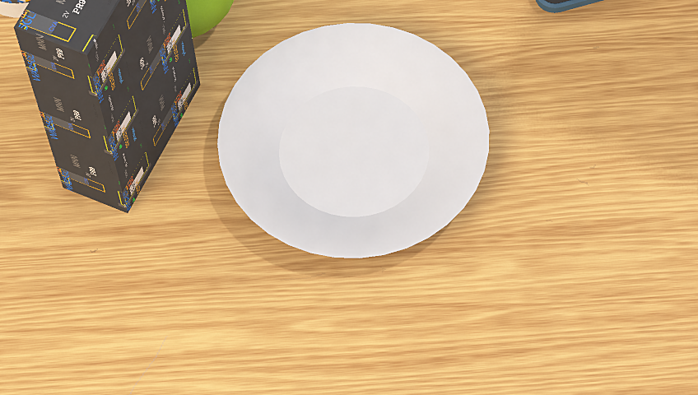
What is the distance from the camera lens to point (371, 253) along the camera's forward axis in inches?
43.85

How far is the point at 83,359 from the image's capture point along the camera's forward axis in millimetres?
1110

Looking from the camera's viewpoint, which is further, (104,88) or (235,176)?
(235,176)

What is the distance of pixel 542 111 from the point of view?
1174 mm

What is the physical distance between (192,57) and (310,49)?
69 millimetres

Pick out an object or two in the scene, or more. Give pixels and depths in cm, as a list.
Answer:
- plate (353,140): 116.4 cm

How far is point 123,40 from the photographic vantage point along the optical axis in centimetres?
104.7

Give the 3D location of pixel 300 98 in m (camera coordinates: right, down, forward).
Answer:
(-0.027, -0.055, 1.176)

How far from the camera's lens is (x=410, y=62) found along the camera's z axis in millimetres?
1176

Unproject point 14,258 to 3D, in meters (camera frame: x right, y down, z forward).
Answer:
(-0.181, 0.033, 1.140)

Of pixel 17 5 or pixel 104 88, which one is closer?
pixel 104 88

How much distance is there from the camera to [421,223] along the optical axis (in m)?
1.13

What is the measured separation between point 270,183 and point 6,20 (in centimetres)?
19.3

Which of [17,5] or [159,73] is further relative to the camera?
[17,5]

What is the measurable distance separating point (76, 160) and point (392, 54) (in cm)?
18.9

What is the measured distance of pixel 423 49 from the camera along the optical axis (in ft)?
3.85

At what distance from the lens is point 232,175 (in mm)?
1140
